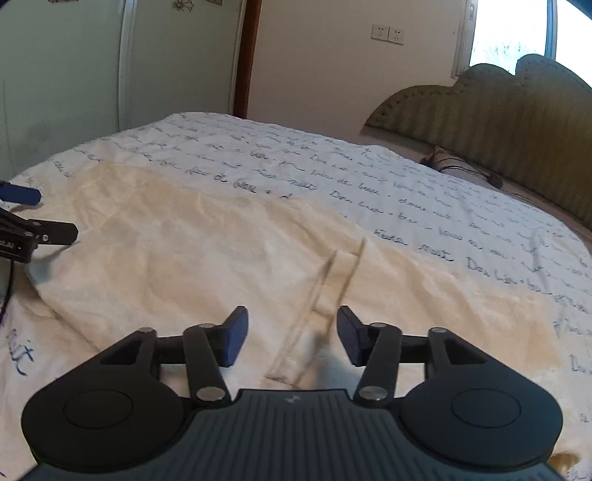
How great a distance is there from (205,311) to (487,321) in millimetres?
255

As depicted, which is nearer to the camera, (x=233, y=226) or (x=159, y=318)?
(x=159, y=318)

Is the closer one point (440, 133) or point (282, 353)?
point (282, 353)

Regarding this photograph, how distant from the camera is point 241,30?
4.050ft

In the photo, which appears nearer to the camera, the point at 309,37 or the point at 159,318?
the point at 159,318

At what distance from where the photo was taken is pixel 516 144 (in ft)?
3.29

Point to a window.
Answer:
(518, 33)

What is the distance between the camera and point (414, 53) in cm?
105.7

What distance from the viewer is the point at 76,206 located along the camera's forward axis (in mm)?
254

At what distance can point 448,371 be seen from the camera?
6.1 centimetres

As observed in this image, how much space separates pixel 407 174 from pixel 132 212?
0.52 meters

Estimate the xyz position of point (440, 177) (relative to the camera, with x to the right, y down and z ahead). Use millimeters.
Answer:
(372, -182, 612)

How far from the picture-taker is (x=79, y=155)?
0.39m

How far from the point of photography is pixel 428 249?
30.3 centimetres

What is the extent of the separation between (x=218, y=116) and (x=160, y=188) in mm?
568

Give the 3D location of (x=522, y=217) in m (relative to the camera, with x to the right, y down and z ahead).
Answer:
(0.553, -0.076, 0.495)

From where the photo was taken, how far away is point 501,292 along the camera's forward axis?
251mm

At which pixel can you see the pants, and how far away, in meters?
(207,259), 0.213 meters

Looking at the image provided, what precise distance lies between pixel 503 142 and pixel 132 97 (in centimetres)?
172.9
